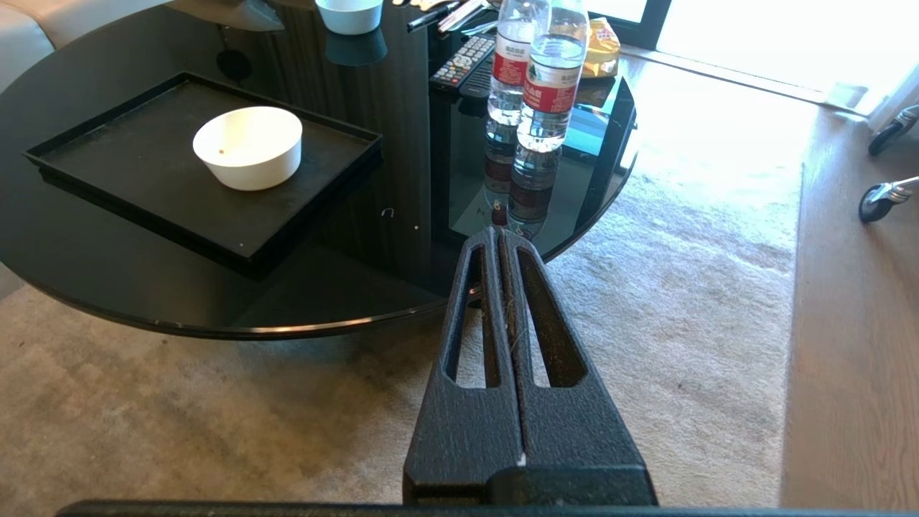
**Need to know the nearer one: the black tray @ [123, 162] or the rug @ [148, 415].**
The black tray.

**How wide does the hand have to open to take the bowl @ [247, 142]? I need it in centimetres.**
Approximately 11.6 cm.

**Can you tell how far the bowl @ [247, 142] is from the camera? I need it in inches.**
Approximately 22.2 in.

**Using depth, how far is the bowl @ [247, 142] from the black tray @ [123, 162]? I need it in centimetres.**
Approximately 15.7 cm.

